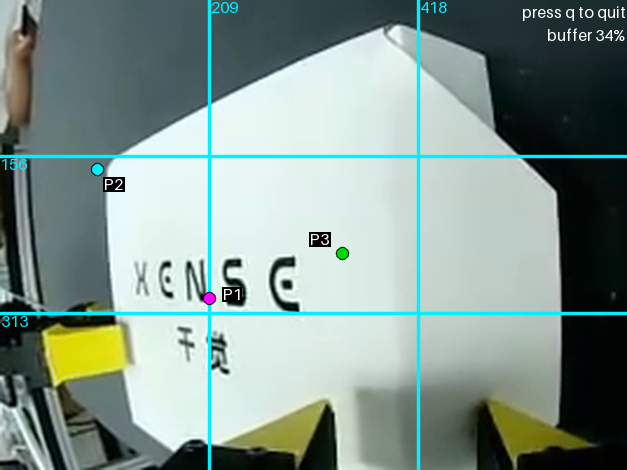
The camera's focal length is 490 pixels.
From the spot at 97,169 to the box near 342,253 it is 34.1 centimeters.
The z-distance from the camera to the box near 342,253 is 11.6 centimeters.
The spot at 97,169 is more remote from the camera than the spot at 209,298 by 22.4 centimeters.
